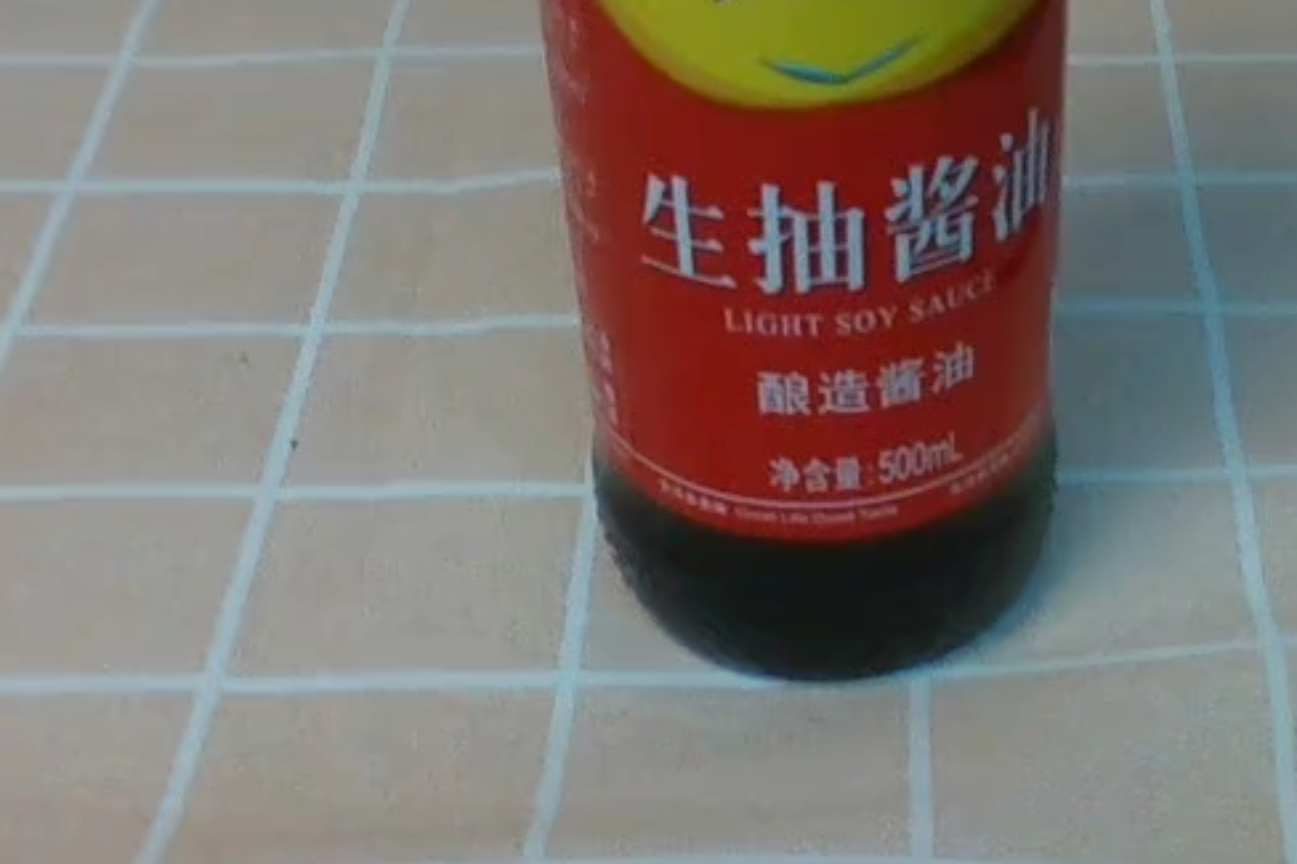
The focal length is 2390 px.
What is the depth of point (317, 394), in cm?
37.0
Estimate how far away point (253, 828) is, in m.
0.30
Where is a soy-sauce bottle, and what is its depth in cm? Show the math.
Location: (817, 110)
Edge pixels: (556, 110), (1061, 110)
Apparent size = 1061 - 556 = 505 px
Physical size ~ 5.9 cm
Depth = focal length * physical size / apparent size = 2390 * 5.9 / 505 = 27.9 cm
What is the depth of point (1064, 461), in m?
0.36
